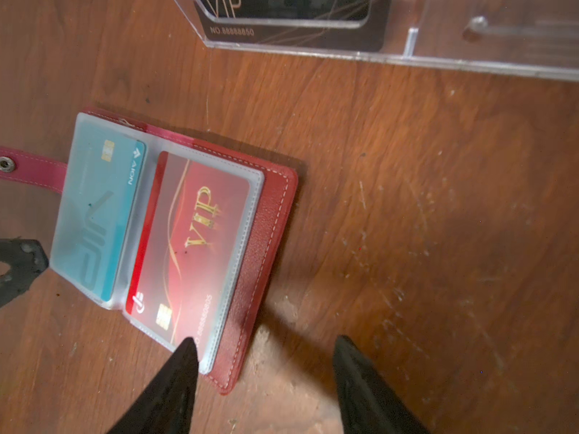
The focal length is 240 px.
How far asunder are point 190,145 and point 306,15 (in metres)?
0.071

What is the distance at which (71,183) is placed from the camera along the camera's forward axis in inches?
5.31

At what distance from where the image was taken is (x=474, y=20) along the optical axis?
0.089 meters

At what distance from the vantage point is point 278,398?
113 mm

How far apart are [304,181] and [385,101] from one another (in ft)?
0.141

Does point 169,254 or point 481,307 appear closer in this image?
point 481,307

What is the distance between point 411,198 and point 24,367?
0.996 ft

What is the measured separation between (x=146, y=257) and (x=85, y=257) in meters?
0.046

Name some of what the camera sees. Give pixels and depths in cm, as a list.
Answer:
- red card (195, 241): 11.3 cm
- teal card (98, 210): 12.8 cm

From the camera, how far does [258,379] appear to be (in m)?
0.116

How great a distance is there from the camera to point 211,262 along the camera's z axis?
0.111m

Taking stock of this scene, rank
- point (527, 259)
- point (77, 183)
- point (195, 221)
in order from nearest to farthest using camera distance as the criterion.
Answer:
point (527, 259) < point (195, 221) < point (77, 183)

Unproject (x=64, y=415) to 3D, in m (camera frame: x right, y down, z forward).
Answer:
(-0.164, 0.136, 0.164)

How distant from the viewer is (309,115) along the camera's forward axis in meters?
0.108

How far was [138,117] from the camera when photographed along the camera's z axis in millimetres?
141

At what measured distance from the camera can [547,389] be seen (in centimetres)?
8.7

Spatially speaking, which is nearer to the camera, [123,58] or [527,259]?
[527,259]

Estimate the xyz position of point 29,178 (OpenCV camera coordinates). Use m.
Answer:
(-0.175, -0.024, 0.145)
